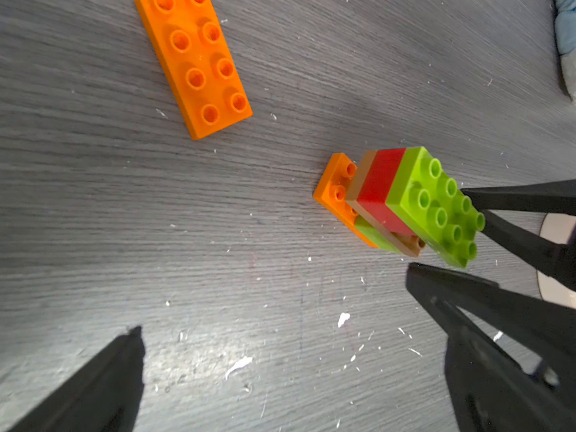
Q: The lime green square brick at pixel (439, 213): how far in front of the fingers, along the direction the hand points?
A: ~71 mm
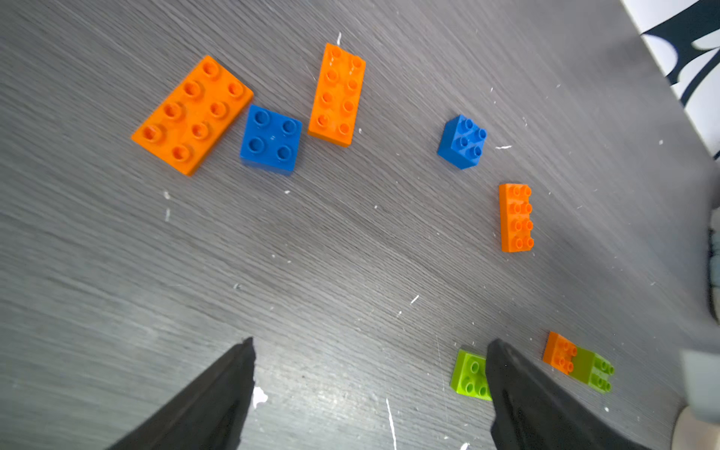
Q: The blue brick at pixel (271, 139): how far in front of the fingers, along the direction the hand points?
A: ~95 mm
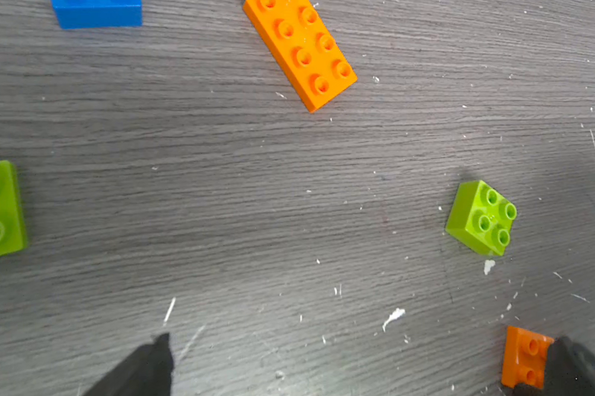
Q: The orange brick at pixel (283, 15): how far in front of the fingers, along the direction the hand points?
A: ~155 mm
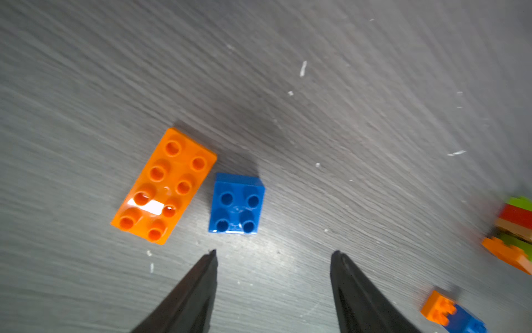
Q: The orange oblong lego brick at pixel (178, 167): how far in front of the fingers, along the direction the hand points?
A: ~34 mm
